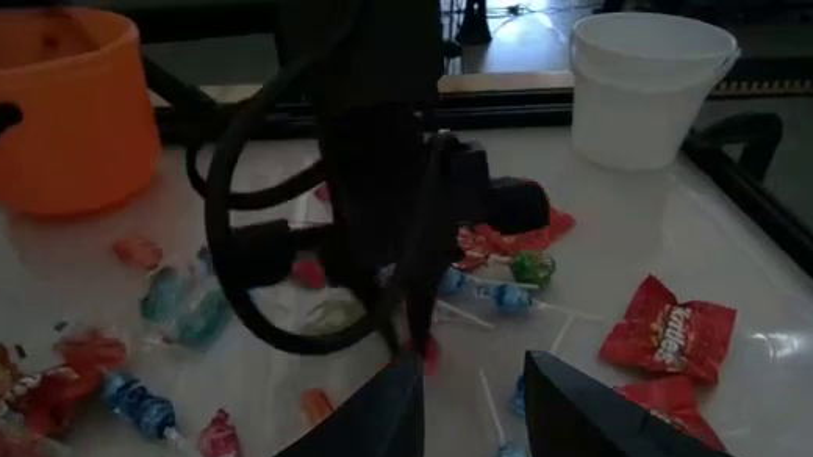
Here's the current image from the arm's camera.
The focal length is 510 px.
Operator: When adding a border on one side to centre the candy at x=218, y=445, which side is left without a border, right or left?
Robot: right
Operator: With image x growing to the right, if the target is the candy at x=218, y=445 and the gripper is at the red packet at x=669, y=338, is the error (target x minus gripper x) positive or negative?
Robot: negative
